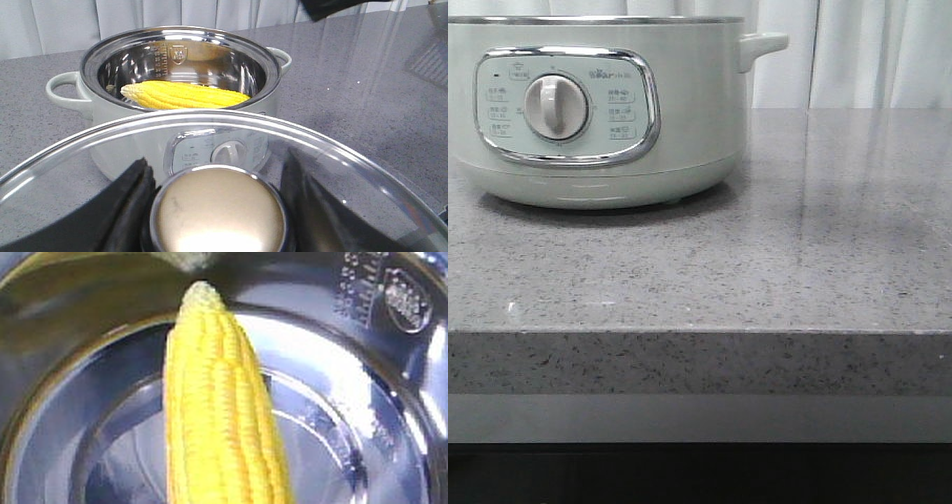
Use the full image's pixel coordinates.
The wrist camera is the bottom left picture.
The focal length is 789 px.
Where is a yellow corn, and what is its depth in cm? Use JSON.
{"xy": [227, 472], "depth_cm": 30.0}
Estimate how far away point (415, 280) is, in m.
0.33
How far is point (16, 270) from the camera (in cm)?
32.6
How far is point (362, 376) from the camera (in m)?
0.37
